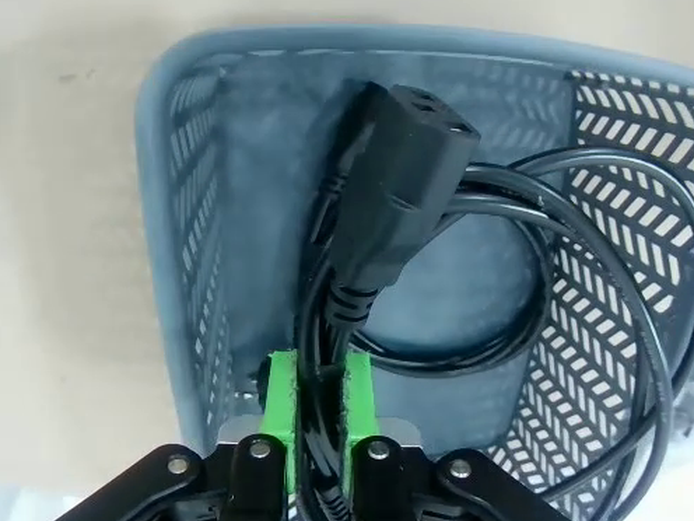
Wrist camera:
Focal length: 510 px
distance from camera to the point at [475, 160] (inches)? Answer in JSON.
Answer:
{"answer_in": 10.7}
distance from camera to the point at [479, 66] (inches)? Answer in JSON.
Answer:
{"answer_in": 9.8}
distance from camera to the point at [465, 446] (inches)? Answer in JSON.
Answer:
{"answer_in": 14.4}
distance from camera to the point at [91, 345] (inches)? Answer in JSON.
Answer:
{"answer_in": 11.3}
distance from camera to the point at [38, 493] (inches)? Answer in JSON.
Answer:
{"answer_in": 13.1}
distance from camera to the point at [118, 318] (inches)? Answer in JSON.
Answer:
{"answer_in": 11.1}
